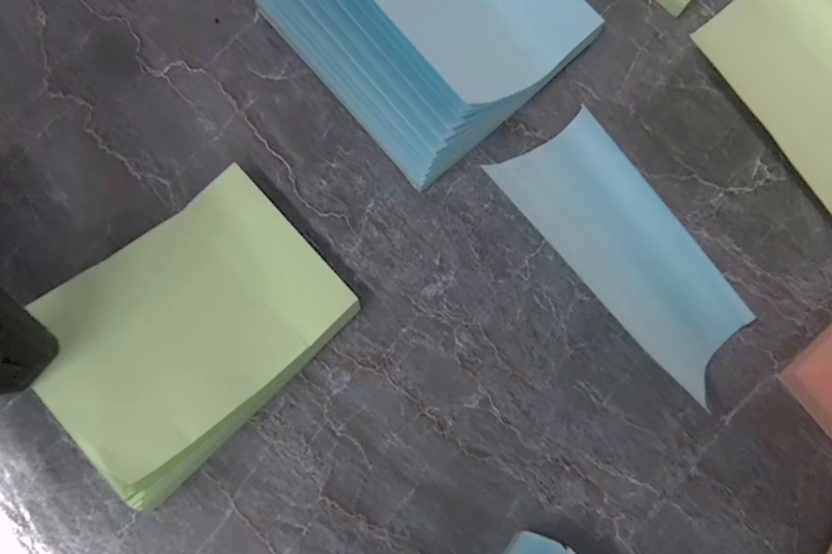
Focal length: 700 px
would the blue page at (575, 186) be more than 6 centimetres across No.
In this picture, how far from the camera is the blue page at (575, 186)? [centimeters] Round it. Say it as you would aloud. Twenty-two centimetres.
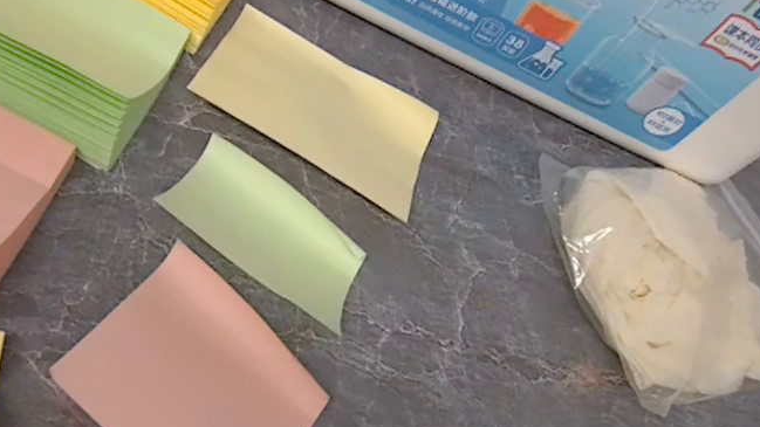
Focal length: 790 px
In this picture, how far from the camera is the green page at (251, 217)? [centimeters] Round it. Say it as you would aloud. Thirty-two centimetres.
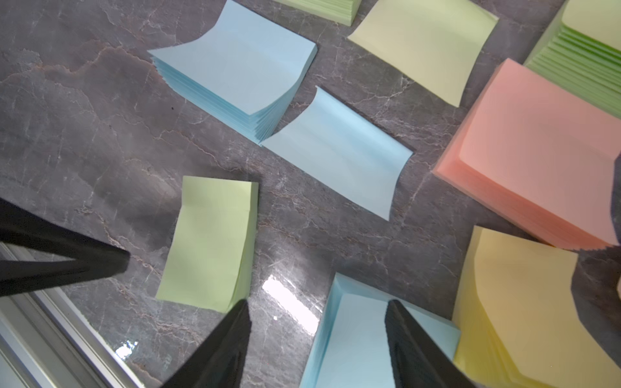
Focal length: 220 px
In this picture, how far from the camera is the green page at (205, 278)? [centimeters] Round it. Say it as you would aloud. Fifteen centimetres.
